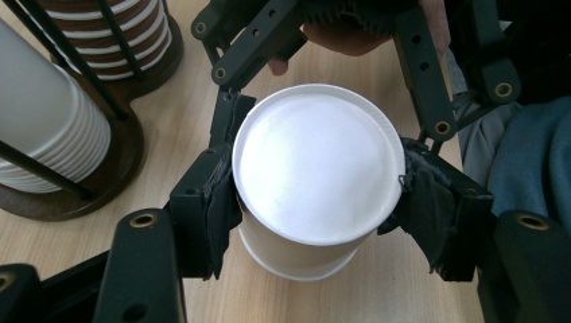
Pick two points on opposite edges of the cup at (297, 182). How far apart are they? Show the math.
Real size ≈ 4.8 cm
Endpoints: (234, 182), (399, 182)
Size in the image = 399 - 234 = 165 px
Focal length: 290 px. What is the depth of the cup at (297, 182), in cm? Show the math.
Distance from the camera = focal length · real size / size in the image = 290 · 4.8 / 165 = 8.4 cm
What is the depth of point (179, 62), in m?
0.26
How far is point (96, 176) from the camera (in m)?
0.20
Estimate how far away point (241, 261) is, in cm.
20.2
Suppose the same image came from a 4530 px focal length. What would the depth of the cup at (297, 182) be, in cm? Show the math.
Distance from the camera = focal length · real size / size in the image = 4530 · 4.8 / 165 = 131.8 cm
